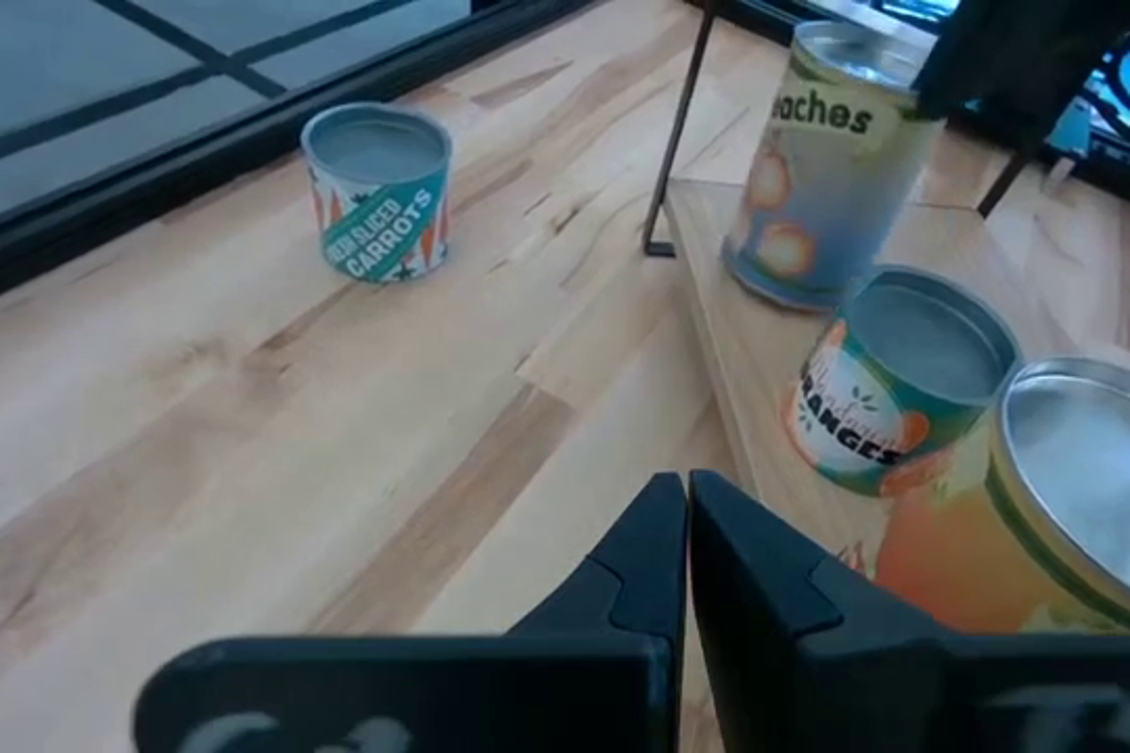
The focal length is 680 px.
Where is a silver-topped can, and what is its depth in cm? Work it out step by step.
Position in the image: (846, 147)
Edge pixels: (762, 144), (906, 193)
Span in the image = √((906 − 762)² + (193 − 144)²) = 152 px
Real span ≈ 5.7 cm
Depth = focal length × real span ÷ span in the image = 680 × 5.7 ÷ 152 = 25.5 cm
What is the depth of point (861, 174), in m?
0.243
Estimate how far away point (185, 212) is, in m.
0.330
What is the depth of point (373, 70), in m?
0.422
